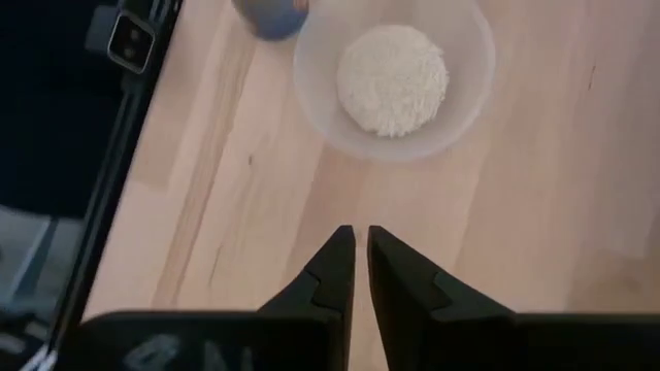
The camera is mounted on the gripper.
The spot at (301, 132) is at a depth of 31.5cm.
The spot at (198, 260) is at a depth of 31.7cm.
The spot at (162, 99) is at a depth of 33.8cm.
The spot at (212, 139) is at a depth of 32.6cm.
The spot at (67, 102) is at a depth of 43.1cm.
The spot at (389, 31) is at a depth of 29.9cm.
